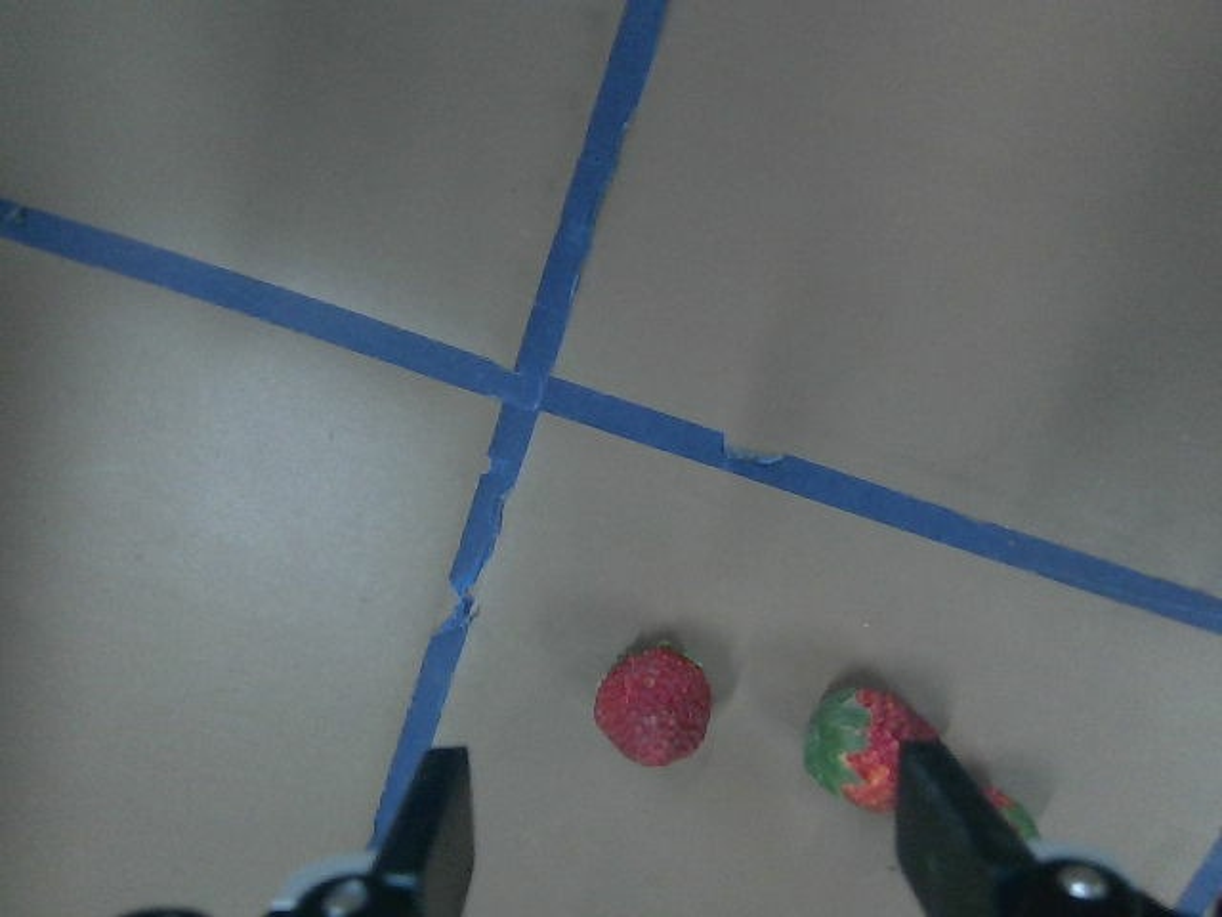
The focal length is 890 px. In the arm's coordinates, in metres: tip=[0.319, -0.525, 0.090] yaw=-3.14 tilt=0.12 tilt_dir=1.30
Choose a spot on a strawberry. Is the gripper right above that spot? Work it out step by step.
Strawberry: pixel (655, 698)
Where the gripper would land: (670, 597)
Gap right in the picture ≈ -0.005 m
Gap up in the picture ≈ -0.018 m
Picture right, in the arm's axes = (cos(yaw), sin(yaw)) = (cos(-3.14), sin(-3.14)) = (-1.000, -0.002)
Picture up, in the arm's axes = (-sin(yaw), cos(yaw)) = (0.002, -1.000)
Move = gap right · picture right + gap up · picture up = -0.005 · (-1.000, -0.002) + (-0.018) · (0.002, -1.000) = (0.005, 0.018) m
Target = tip + move = (0.319, -0.525) + (0.005, 0.018) = (0.324, -0.507) m
Distance to move = √(0.005² + 0.018²) = 0.019 m
Lined up (within 0.02 m)? 0.019 < 0.02, so yes
